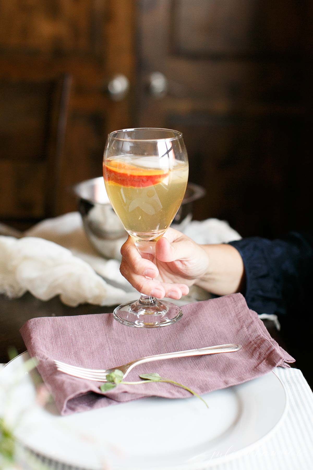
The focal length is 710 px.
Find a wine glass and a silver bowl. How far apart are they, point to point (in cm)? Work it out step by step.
Wine glass: at (145, 203), depth ≈ 70.6 cm
Silver bowl: at (108, 219), depth ≈ 96.5 cm
Difference in the image plane ≈ 5.5 cm
Depth difference = 96.5 - 70.6 = 25.9 cm
Straight-line distance = √(difference in the image plane² + depth difference²) = √(5.5² + 25.9²) = 26.5 cm
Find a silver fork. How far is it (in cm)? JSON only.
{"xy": [130, 366], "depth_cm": 60.2}
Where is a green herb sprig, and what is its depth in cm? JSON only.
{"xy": [146, 378], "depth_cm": 59.4}
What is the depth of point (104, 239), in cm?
96.8
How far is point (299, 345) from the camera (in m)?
0.872
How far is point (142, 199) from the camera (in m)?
0.701
